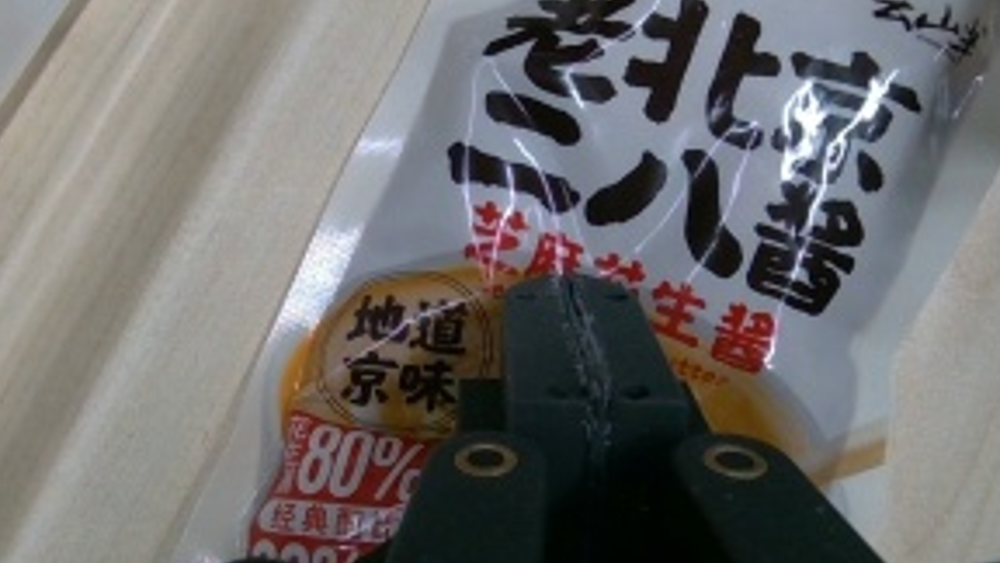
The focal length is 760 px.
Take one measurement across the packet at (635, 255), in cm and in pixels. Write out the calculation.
True size ≈ 9.0 cm
Opposite edges: (361, 137), (887, 364)
Apparent size = sqrt((887 - 361)^2 + (364 - 137)^2) = 573 px
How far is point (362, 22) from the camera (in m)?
0.124
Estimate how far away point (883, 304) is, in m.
0.120
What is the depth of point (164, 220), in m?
0.113
